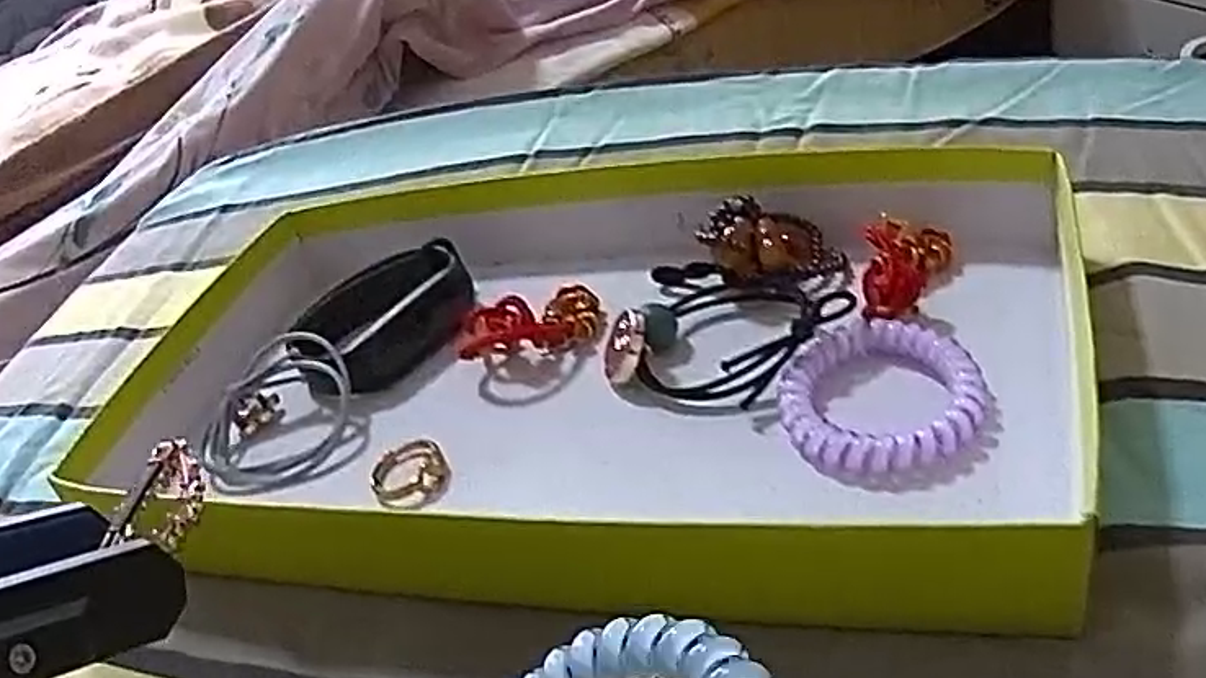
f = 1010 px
> Where would the purple coil land, bottom or top, once the image is given a quarter-turn counterclockwise?
top
> One statement says the purple coil is right of the image centre; another says it is left. Which should be accepted, the second or the first?
the first
